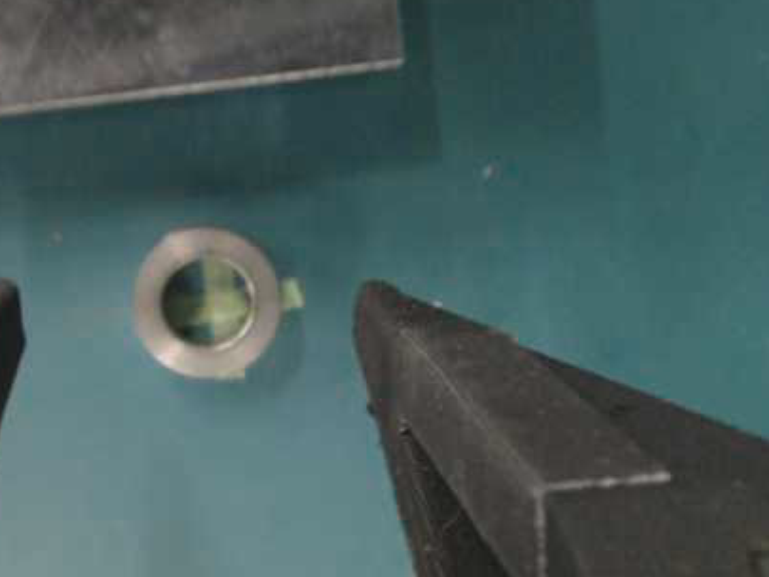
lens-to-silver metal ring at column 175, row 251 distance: 20.7 cm
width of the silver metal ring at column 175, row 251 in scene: 2.5 cm
